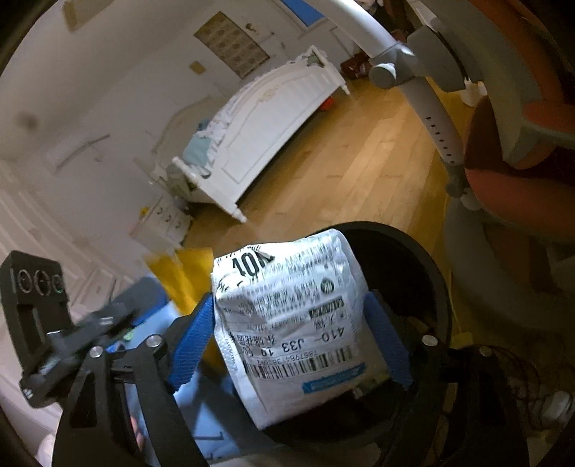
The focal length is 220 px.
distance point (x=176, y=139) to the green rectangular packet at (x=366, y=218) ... not in the image
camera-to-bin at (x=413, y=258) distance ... 22 centimeters
